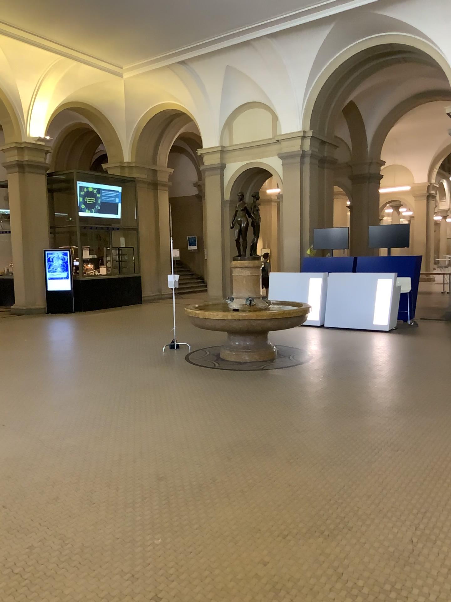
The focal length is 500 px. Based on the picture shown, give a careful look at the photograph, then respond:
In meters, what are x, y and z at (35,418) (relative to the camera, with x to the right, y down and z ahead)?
(-1.82, 1.19, 4.79)

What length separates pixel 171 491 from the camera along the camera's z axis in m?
3.36

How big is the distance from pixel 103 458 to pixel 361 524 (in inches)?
79.4

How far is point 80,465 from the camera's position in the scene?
3.79 meters

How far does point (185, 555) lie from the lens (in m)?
2.65

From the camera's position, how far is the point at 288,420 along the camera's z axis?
4691 mm

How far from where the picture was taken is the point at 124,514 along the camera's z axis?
10.1 feet

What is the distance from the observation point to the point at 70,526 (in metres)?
2.94

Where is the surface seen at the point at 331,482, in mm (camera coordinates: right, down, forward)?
(736, 1294, 3447)

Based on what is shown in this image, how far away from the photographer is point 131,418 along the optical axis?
482 cm

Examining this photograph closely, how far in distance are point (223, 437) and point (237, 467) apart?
0.62m

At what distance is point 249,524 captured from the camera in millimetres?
2930

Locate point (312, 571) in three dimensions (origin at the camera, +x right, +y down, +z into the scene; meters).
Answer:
(0.44, 1.39, 2.50)

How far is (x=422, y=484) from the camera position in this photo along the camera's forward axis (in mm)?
3379
